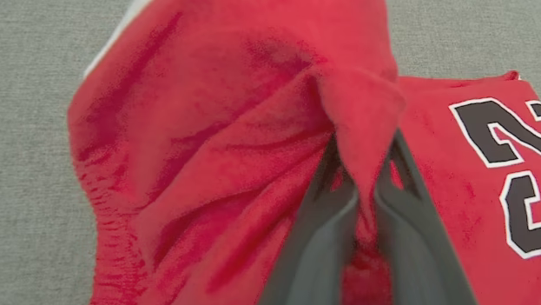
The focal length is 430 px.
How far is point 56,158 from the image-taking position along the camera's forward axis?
0.25m

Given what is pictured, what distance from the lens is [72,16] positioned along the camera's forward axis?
0.936 ft

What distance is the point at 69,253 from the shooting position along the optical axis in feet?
0.74

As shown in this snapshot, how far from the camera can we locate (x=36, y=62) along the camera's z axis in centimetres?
27.1

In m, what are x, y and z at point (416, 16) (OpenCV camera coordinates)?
(0.107, -0.100, 0.296)

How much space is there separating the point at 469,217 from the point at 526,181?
0.04 m

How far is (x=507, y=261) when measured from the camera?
0.663ft

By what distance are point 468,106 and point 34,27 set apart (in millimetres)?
268

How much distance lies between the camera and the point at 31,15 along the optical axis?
11.28 inches

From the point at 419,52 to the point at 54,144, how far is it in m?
0.23

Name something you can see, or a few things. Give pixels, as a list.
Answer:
- red garment [229, 84]

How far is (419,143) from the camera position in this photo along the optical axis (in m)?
0.21

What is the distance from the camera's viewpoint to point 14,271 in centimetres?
22.4

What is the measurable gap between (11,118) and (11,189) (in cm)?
4.1

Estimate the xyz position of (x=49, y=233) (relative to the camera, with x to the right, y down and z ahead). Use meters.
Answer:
(-0.104, 0.038, 0.231)
